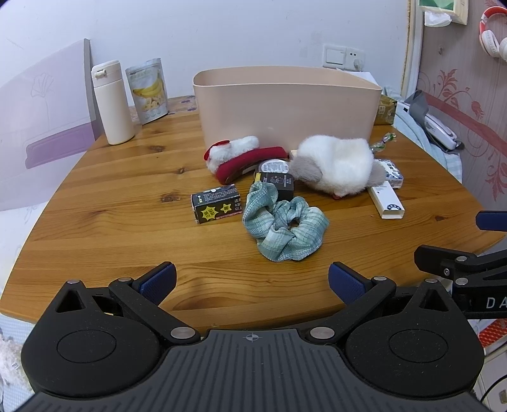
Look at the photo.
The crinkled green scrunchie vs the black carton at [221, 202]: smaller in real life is the black carton.
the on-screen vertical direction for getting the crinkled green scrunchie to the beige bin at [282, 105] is up
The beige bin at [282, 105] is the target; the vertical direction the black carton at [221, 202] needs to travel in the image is up.
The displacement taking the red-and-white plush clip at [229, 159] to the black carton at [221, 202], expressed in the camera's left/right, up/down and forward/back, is 0.5 cm left, 5.2 cm down and 3.8 cm back.
